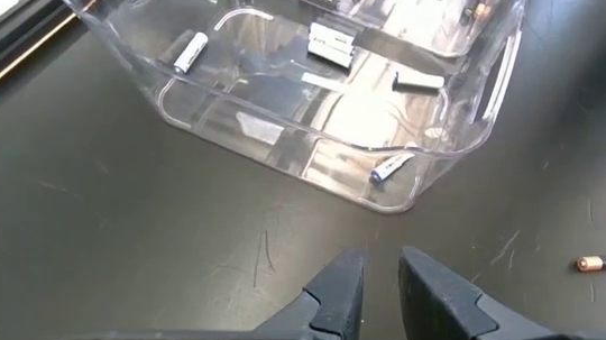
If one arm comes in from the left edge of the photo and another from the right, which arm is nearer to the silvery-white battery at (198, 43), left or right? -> Left
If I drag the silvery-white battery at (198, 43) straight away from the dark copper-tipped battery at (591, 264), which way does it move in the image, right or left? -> Left
